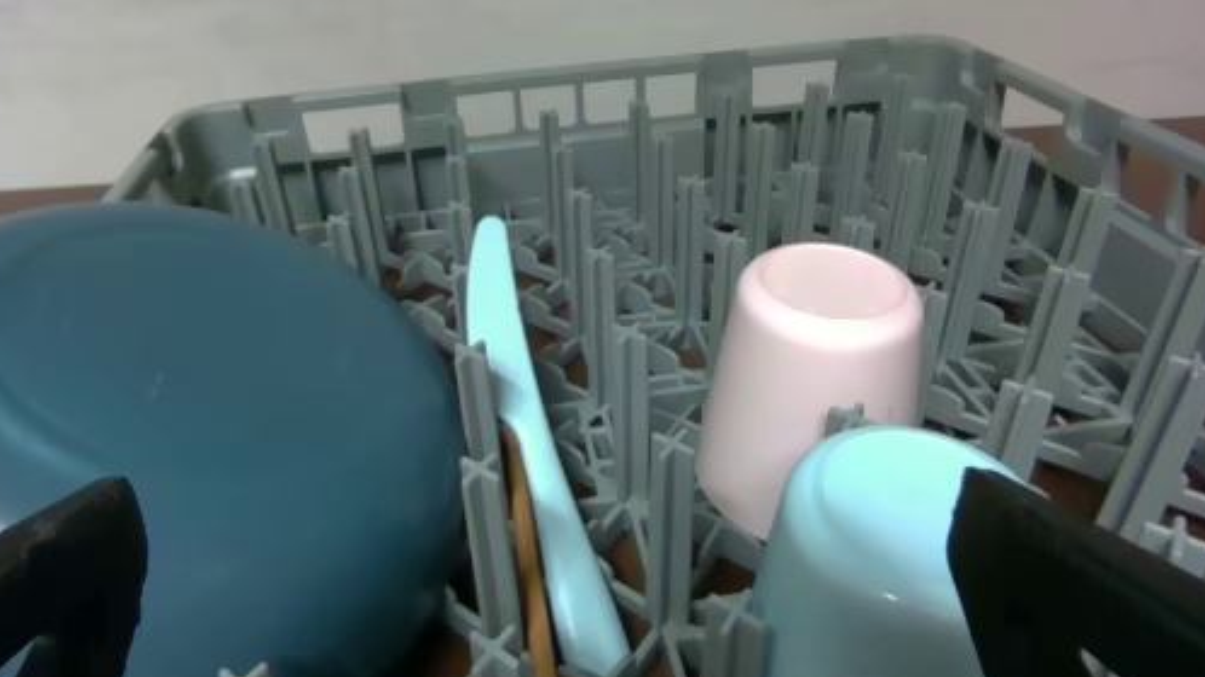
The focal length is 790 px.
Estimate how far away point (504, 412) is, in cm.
27.3
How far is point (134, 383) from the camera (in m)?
0.203
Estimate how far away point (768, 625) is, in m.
0.181
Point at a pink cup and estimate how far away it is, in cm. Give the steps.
Position in the image: (819, 342)
Edges: (715, 372), (916, 418)
Size in pixels = sqrt((916 - 715)**2 + (418 - 372)**2) = 206 px
True size ~ 6.3 cm
Distance from the camera = focal length * true size / size in pixels = 790 * 6.3 / 206 = 24.2 cm
